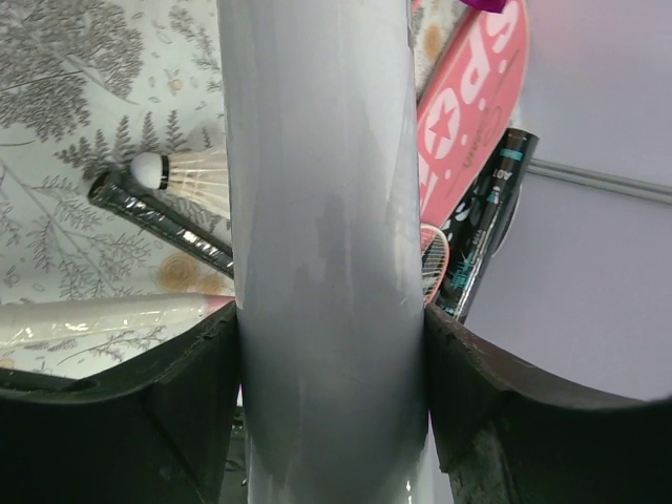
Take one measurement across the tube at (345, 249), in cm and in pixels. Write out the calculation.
True span ~ 5.4 cm
Opposite edges: (234, 256), (419, 245)
Span in the image = sqrt((419 - 234)**2 + (256 - 245)**2) = 185 px
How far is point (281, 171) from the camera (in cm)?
10.9
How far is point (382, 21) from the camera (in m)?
0.112
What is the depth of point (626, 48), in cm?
60.8
